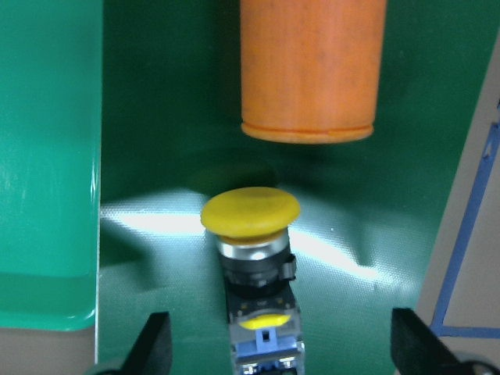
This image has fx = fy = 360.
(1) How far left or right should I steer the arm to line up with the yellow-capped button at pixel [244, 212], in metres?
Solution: left 0.014
